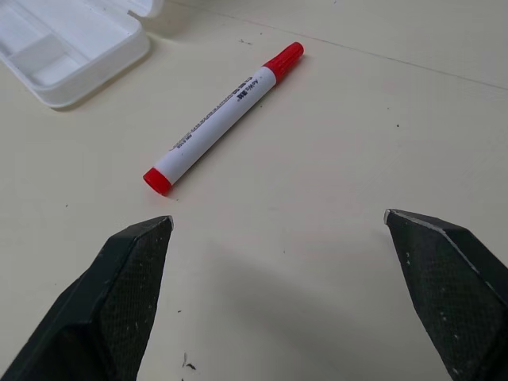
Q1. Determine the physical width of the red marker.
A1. 1.4 centimetres or so.

